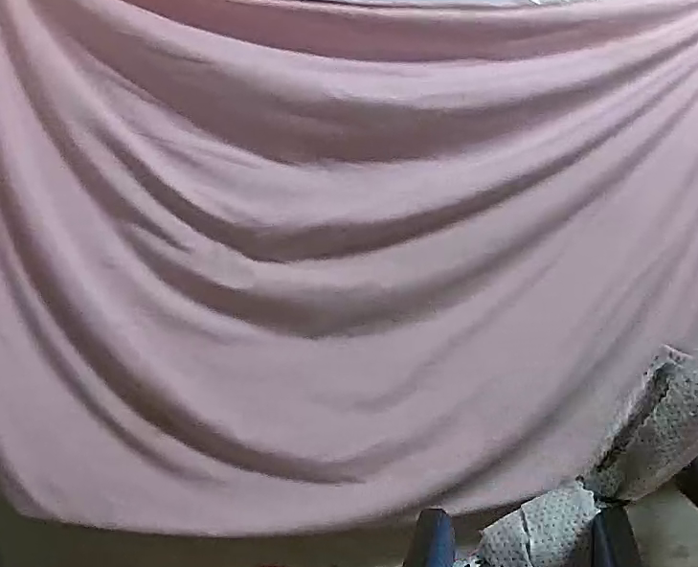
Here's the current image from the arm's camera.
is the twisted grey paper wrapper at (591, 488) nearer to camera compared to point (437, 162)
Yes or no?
yes
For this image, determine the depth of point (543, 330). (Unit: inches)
approx. 41.2 in
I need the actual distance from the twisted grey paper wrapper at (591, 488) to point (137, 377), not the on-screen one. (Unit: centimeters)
approx. 95.7 cm
